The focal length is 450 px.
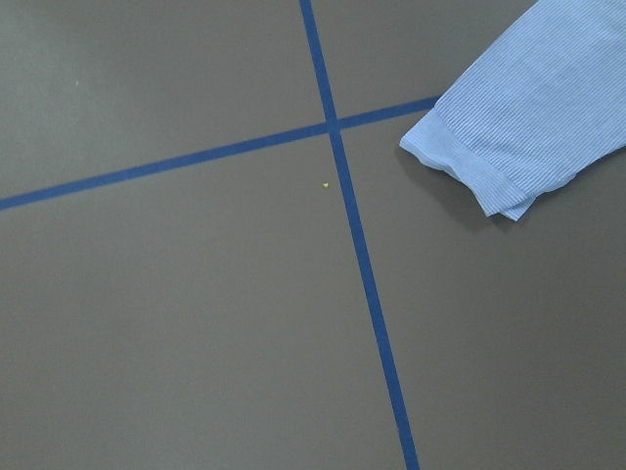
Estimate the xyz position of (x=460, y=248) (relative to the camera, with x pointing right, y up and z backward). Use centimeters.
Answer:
(12.2, -0.9, -37.7)

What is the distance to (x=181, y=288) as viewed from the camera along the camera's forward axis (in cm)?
38.8

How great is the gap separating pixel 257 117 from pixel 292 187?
71 millimetres

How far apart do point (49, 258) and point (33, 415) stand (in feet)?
0.438

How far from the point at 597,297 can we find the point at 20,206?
0.498 m

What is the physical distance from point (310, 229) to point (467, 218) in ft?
0.431

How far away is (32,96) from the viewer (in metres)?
0.418

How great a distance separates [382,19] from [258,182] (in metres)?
0.184

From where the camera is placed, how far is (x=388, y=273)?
0.378 metres

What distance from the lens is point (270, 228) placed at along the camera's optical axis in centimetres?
38.9

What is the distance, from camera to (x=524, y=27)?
15.53 inches

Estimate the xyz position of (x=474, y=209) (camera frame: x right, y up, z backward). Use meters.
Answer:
(0.135, 0.024, -0.381)

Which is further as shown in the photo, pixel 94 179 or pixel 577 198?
pixel 94 179

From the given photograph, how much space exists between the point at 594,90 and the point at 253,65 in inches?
11.59

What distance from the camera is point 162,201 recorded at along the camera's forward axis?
1.306 feet

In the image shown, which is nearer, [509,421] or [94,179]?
[509,421]

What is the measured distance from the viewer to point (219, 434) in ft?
1.217

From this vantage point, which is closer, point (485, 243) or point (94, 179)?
point (485, 243)

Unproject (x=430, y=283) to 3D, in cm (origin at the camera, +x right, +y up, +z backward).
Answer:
(9.7, -3.8, -37.5)

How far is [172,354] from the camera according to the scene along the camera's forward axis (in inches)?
15.02

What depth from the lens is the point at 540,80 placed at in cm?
38.7
